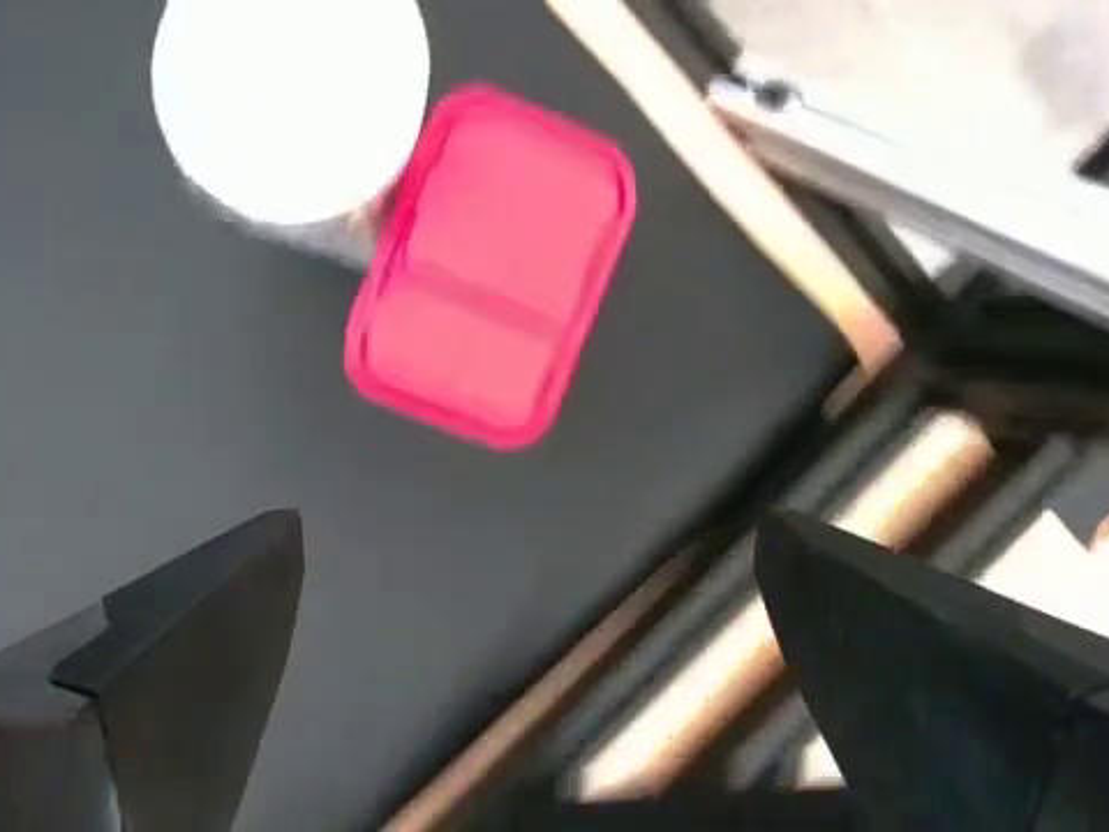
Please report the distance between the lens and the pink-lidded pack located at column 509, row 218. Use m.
around 0.151 meters

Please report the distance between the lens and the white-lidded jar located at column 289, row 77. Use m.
around 0.126 meters

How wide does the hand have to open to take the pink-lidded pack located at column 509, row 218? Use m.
around 0.048 meters

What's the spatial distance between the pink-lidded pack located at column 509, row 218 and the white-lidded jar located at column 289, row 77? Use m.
around 0.049 meters

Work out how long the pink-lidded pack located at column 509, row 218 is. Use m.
around 0.069 meters

